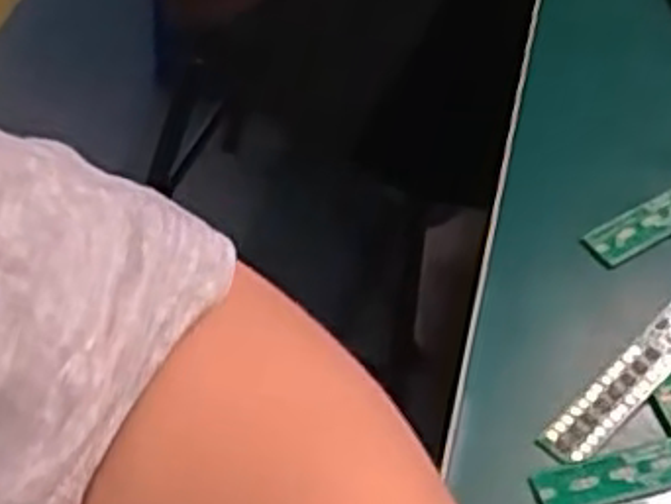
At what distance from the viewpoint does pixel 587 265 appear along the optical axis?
0.70 m

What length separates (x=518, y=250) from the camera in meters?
0.72

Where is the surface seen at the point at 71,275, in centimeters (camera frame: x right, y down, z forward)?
(-5.3, 0.5, 22.4)

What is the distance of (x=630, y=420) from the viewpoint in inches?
16.22

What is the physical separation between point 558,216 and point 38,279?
1.705 feet

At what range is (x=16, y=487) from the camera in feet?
0.73

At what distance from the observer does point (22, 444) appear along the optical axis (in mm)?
222

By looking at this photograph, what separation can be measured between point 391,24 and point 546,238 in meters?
0.27

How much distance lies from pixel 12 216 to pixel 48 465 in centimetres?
5.0

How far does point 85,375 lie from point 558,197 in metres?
0.51

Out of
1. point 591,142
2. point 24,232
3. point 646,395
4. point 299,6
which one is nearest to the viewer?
point 24,232

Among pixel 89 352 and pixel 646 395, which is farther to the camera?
pixel 646 395

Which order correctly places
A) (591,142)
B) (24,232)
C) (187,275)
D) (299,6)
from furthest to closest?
(299,6), (591,142), (187,275), (24,232)

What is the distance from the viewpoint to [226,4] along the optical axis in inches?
36.29

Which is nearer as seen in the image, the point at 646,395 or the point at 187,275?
the point at 187,275

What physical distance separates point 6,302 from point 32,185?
0.99 inches

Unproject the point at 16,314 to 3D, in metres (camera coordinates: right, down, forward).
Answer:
(-0.061, 0.012, 0.213)

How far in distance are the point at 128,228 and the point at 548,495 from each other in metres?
0.20

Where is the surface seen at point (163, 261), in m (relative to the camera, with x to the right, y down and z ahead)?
(-0.038, 0.002, 0.246)

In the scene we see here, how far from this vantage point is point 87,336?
0.737 ft

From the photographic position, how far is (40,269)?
0.22 m

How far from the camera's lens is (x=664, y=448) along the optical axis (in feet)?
1.30
